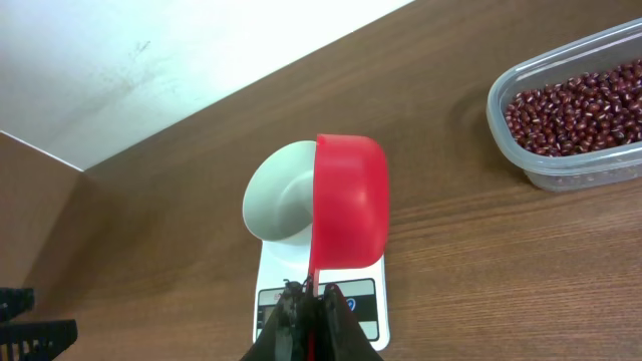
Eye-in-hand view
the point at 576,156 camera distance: 9.0 inches
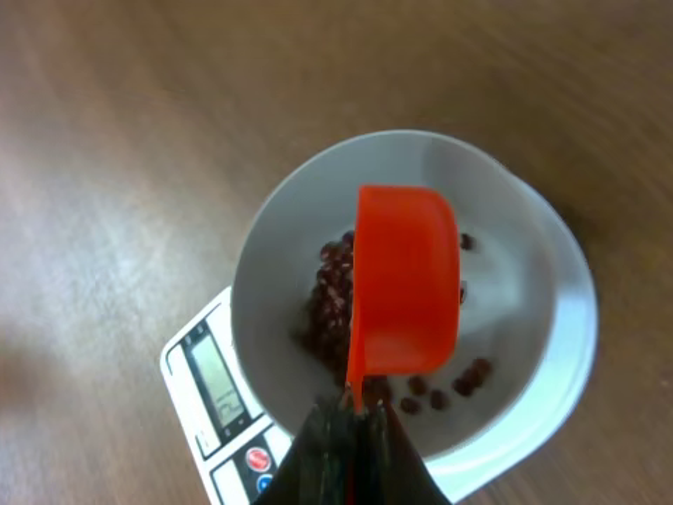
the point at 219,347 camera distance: 10.2 inches
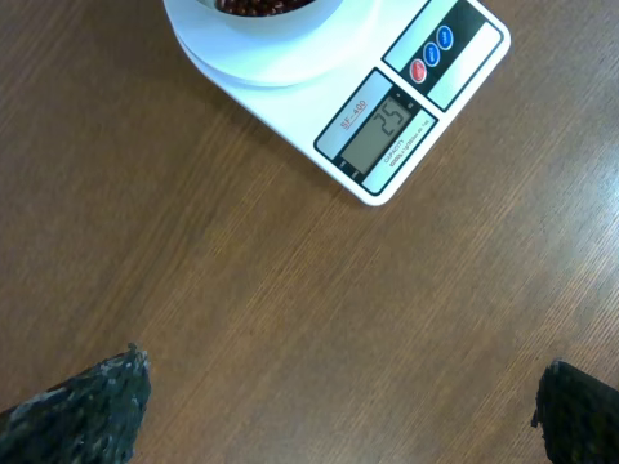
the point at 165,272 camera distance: 12.2 inches
